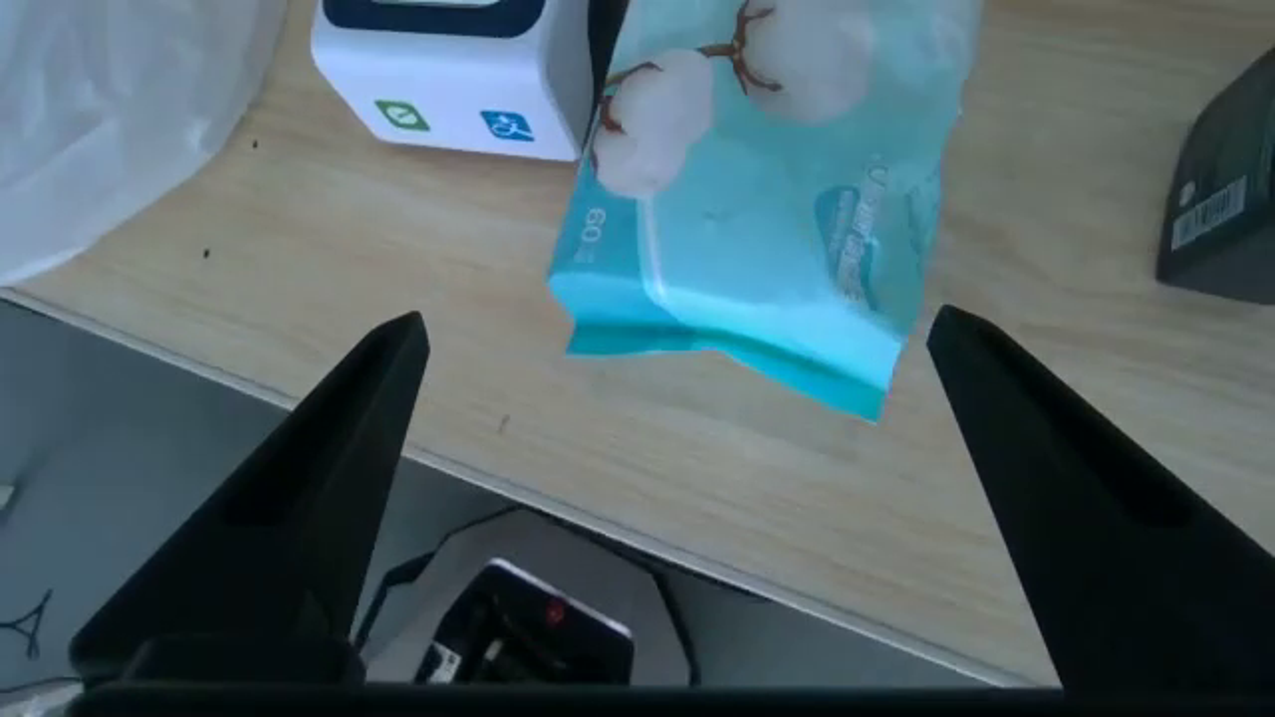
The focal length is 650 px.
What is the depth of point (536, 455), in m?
0.24
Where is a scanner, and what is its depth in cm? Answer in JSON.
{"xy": [449, 72], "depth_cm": 21.9}
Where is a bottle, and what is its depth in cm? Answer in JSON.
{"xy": [1226, 190], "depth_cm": 18.8}
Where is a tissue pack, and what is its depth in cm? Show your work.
Pixel: (767, 200)
Endpoints: (588, 136), (937, 213)
Size in the image = sqrt((937 - 588)**2 + (213 - 136)**2) = 357 px
Physical size ~ 10.7 cm
Distance = focal length * physical size / size in the image = 650 * 10.7 / 357 = 19.5 cm
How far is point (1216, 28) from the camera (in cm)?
23.2
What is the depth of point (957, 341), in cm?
11.6
